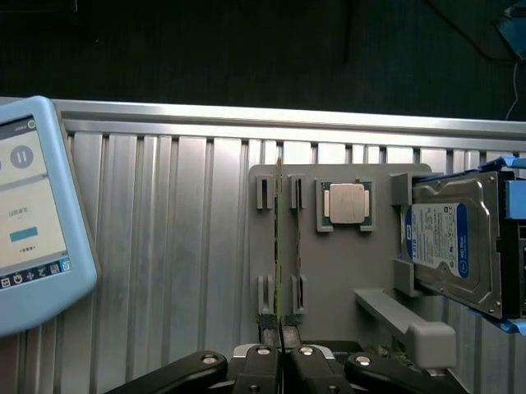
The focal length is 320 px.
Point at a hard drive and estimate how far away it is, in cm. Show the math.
Location: (461, 241)
Edges: (463, 174), (463, 304)
Size in the image = 304 - 174 = 130 px
Actual size: about 10.1 cm
Depth = focal length * actual size / size in the image = 320 * 10.1 / 130 = 24.9 cm
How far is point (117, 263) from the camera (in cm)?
36.2
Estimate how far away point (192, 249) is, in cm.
36.5
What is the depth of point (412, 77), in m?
1.25
